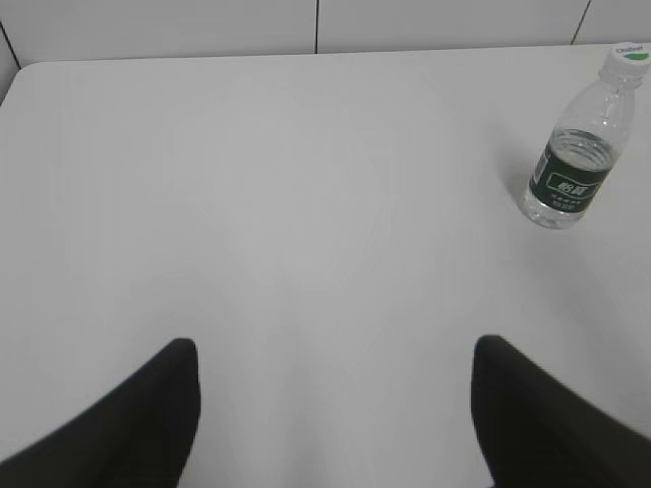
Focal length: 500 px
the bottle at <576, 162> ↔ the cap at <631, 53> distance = 0.094 m
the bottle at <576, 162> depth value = 0.442 m
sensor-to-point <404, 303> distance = 0.420 m
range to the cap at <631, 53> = 0.402 m
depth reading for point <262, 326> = 0.403 m
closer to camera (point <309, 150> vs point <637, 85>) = Point <637, 85>
